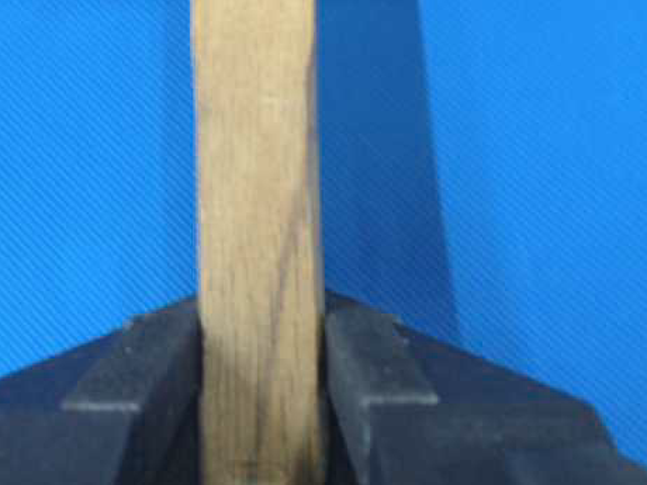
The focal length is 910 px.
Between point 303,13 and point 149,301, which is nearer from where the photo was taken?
point 303,13

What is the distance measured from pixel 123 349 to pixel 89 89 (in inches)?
3.24

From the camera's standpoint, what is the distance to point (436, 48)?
180 mm

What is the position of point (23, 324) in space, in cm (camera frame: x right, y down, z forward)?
(-5.4, 1.5, 16.3)

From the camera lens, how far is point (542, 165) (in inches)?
7.08

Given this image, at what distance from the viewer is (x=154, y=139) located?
0.561 feet

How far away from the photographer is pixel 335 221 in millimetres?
172

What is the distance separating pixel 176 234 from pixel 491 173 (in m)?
0.062

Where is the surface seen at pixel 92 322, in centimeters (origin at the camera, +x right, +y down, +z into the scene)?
(-4.2, 1.5, 16.4)

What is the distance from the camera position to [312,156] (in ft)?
0.420

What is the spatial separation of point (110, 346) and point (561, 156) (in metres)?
0.107

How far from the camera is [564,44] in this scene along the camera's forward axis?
18.5cm

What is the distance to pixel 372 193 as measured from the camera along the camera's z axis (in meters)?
0.173

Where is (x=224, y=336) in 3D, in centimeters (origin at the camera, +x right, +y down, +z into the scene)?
(-1.4, 1.3, 12.5)

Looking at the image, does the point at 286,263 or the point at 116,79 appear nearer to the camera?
the point at 286,263

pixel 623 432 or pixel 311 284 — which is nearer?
pixel 311 284

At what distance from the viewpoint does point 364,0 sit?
0.180 meters

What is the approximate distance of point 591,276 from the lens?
0.176m

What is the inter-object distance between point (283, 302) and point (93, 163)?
6.2cm
